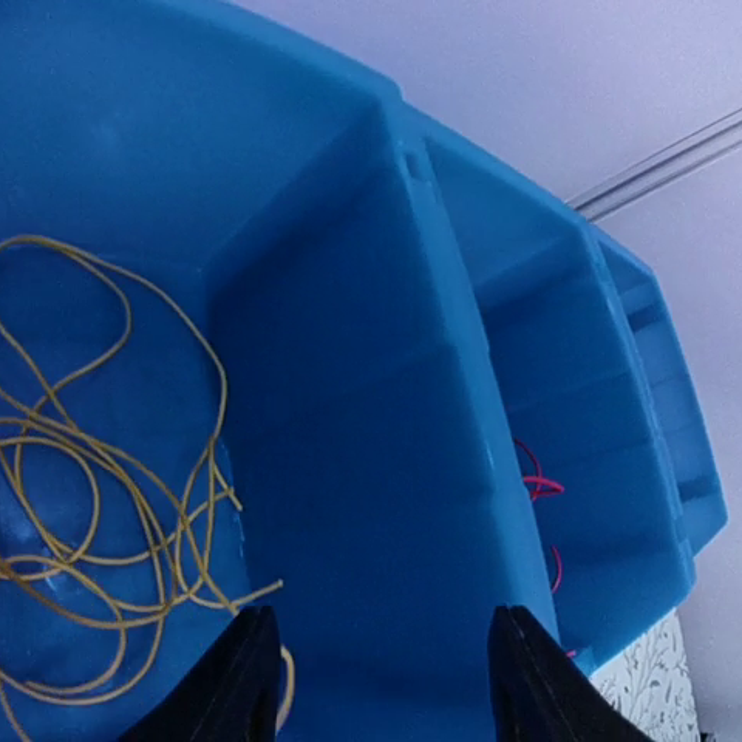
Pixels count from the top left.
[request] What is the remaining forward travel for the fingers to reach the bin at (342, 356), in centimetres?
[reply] 7.9
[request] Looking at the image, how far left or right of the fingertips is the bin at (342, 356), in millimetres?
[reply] 13 left
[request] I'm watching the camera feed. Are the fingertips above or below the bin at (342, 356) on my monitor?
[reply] below
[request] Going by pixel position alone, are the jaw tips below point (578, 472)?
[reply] yes
